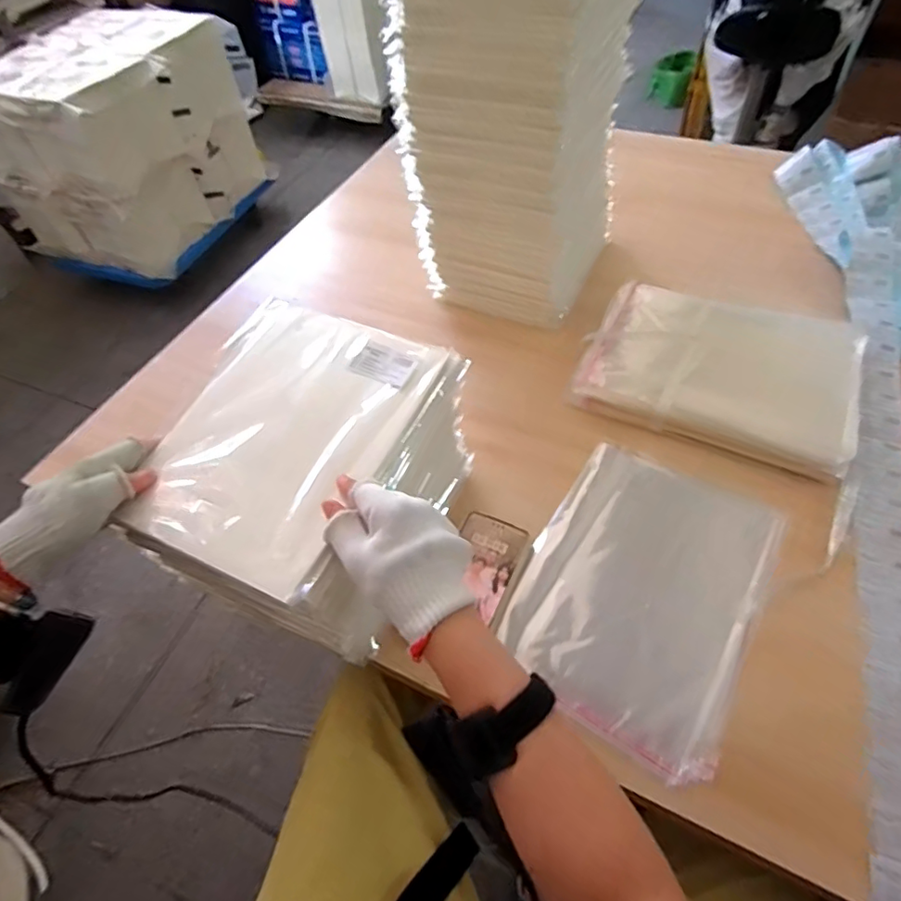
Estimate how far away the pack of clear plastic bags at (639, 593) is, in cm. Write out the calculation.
Edges: (695, 478), (596, 734)
True size ≈ 29.7 cm
Apparent size = √((695 − 596)² + (734 − 478)²) = 274 px
Focal length ≈ 550 px
Depth = focal length × true size / apparent size = 550 × 29.7 / 274 = 59.6 cm
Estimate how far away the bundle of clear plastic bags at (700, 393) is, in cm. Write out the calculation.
Edges: (588, 338), (858, 421)
True size ≈ 37.9 cm
Apparent size = √((858 − 588)² + (421 − 338)²) = 282 px
Depth = focal length × true size / apparent size = 550 × 37.9 / 282 = 73.9 cm
